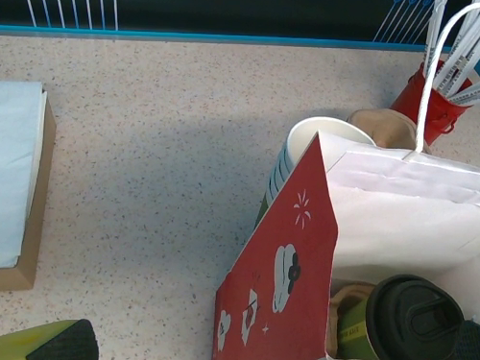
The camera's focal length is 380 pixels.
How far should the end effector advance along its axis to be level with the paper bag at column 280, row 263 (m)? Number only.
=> 0.107
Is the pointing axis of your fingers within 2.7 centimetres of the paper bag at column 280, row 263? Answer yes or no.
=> No
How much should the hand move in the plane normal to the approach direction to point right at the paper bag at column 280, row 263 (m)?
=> 0.002 to the right, then 0.054 down
